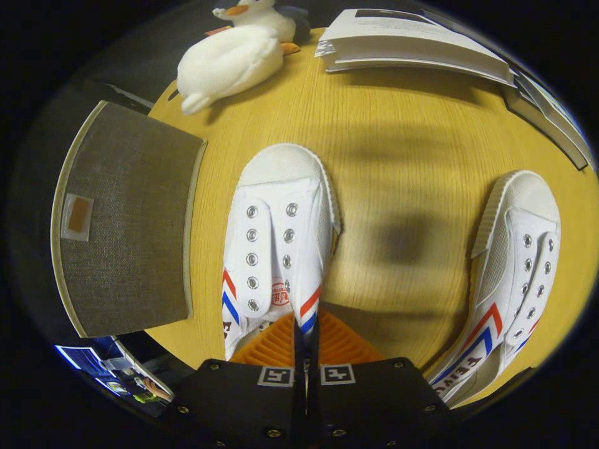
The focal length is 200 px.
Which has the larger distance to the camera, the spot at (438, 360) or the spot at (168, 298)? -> The spot at (168, 298)
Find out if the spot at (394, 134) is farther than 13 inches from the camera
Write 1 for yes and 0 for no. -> 0
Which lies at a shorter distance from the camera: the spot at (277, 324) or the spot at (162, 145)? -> The spot at (277, 324)
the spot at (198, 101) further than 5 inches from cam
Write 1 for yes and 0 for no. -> 1
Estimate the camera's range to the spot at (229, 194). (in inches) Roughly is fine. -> 8 inches
